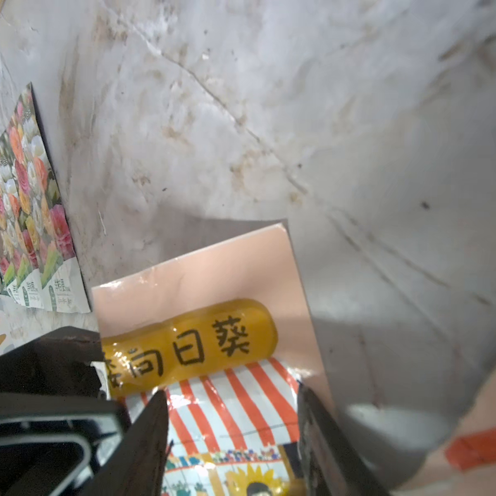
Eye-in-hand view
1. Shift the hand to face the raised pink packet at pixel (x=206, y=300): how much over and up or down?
left by 0.4 inches; up by 1.1 inches
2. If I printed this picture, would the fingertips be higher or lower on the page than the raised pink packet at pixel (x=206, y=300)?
lower
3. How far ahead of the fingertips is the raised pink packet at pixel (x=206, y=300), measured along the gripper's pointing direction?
0.7 inches
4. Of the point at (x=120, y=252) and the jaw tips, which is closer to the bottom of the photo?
the jaw tips
